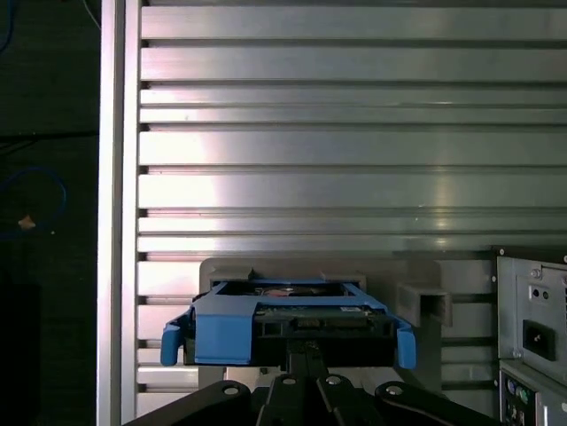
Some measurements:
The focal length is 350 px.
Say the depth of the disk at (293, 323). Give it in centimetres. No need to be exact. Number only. 17
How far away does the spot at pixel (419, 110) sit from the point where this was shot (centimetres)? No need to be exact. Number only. 32
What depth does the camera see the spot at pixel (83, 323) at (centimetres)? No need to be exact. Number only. 112
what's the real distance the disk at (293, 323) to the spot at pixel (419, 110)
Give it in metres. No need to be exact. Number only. 0.25
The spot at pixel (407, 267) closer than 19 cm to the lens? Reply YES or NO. NO
